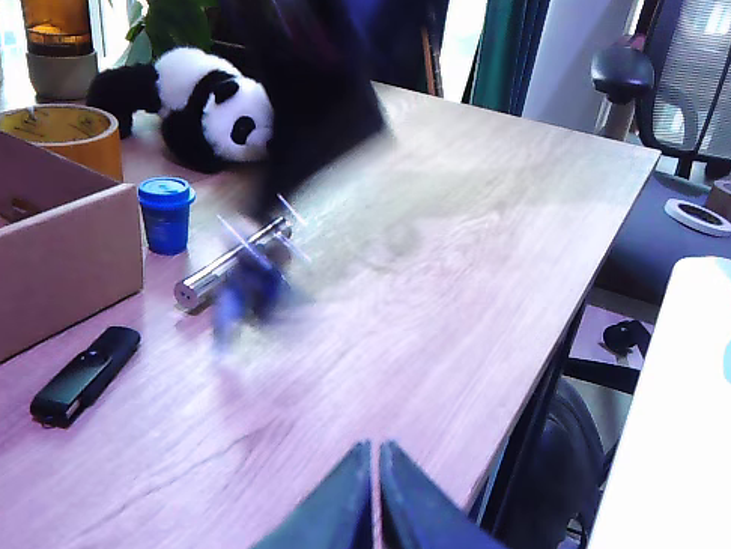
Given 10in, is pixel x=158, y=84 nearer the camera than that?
No

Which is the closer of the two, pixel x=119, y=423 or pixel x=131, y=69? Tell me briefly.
Pixel x=119, y=423 is closest.

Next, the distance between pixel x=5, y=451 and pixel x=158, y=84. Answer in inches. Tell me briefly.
They're about 15.7in apart.

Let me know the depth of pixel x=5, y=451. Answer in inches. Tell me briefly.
I'd say 11.3in.

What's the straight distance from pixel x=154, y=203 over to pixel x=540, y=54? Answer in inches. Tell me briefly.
Around 56.3in, point to point.

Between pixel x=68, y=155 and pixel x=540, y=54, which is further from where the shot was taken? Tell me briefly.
That would be pixel x=540, y=54.

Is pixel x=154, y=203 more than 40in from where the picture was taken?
No

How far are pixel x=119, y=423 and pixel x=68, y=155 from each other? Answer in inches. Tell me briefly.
9.2in or so.

